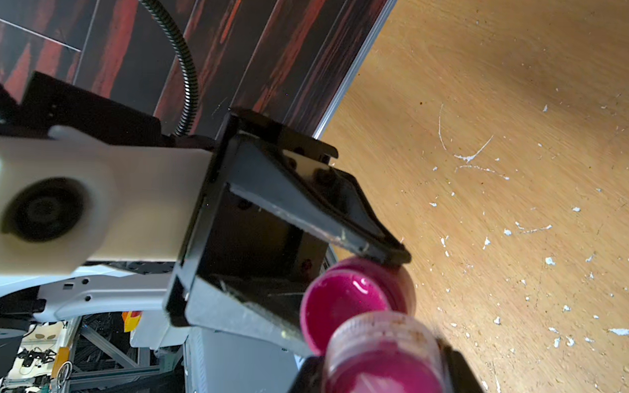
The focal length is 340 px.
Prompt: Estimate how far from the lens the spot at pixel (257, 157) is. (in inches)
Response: approx. 5.8 inches

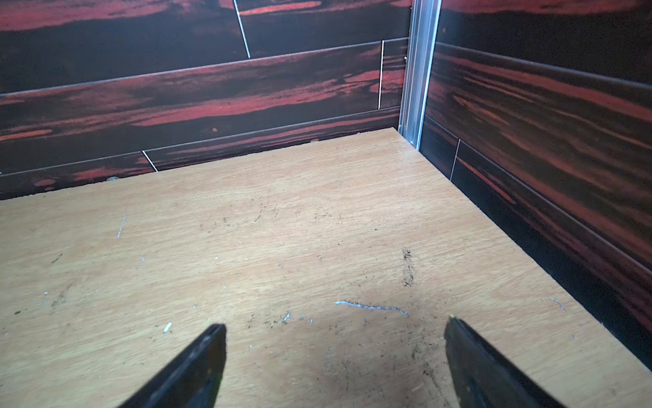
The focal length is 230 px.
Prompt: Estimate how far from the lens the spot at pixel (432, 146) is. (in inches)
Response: approx. 16.5 inches

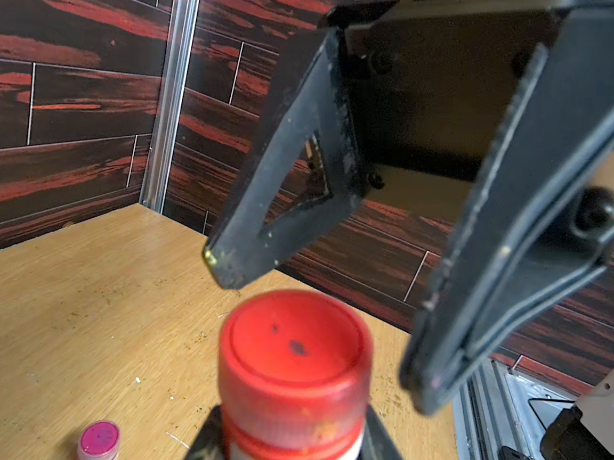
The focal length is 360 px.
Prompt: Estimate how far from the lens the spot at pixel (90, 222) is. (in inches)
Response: approx. 25.2 inches

